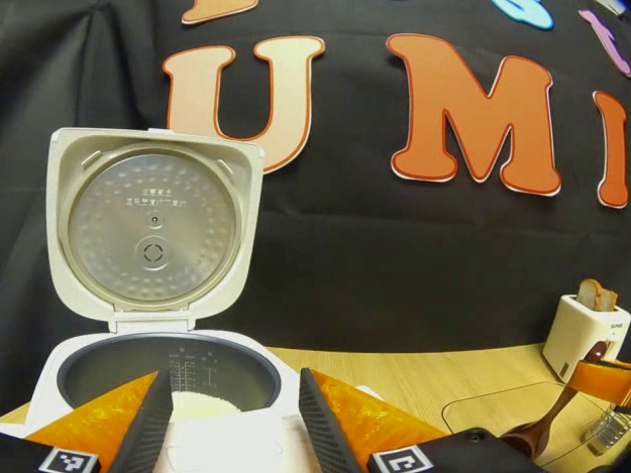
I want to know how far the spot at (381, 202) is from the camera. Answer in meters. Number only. 0.561
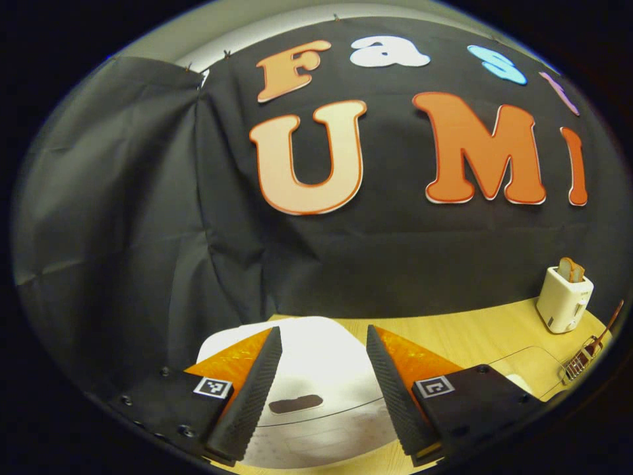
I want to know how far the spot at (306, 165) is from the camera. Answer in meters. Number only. 0.506
